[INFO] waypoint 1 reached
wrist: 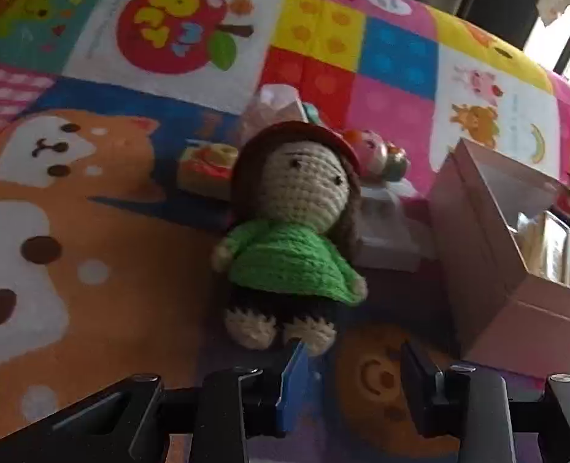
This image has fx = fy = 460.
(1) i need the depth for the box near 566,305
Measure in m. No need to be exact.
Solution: 0.21 meters
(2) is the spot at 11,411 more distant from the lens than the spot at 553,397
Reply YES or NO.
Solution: YES
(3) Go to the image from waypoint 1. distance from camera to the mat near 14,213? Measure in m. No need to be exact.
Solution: 0.23 meters
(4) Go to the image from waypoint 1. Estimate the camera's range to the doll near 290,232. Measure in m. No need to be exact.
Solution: 0.23 meters
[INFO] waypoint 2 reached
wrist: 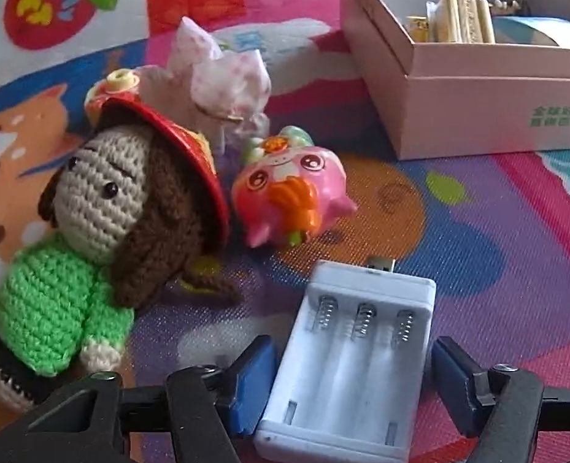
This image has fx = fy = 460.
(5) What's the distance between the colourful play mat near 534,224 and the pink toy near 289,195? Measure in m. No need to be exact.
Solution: 0.12 meters
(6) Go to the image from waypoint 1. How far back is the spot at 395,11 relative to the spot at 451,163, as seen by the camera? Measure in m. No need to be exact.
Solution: 0.16 meters
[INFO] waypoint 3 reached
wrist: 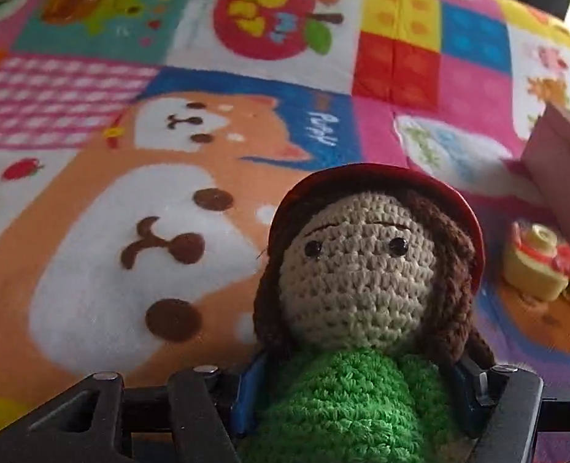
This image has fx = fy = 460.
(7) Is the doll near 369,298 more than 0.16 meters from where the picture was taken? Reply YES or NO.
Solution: NO
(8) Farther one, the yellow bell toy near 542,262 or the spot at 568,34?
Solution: the spot at 568,34
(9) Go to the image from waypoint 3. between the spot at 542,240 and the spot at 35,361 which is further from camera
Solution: the spot at 542,240
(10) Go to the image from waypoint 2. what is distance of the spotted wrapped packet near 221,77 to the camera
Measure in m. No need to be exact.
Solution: 0.21 meters
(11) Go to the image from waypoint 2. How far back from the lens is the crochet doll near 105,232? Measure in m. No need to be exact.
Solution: 0.15 meters
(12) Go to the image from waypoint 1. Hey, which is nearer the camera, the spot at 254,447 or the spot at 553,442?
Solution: the spot at 553,442
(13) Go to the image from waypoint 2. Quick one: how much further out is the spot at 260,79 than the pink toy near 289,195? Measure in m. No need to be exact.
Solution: 0.04 meters
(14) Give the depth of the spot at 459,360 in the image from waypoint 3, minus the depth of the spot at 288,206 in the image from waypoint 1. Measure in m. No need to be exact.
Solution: -0.13 meters
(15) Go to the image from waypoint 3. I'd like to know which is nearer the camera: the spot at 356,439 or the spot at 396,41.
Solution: the spot at 356,439
